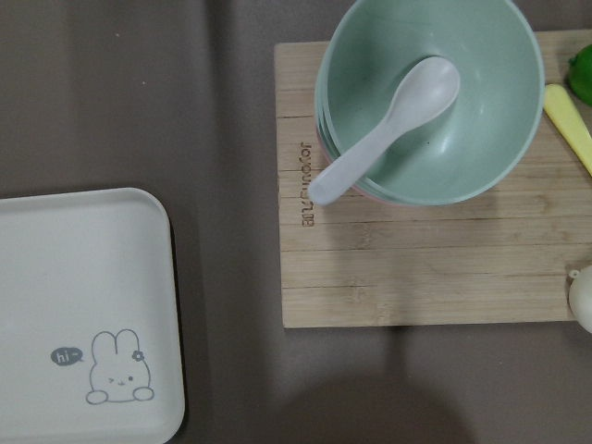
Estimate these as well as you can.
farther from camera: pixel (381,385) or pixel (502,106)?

pixel (381,385)

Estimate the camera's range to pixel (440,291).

13.8 inches

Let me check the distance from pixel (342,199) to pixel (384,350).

5.3 inches

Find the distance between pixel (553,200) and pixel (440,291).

4.7 inches

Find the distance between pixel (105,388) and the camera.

14.7 inches

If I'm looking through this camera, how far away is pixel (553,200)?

13.8 inches

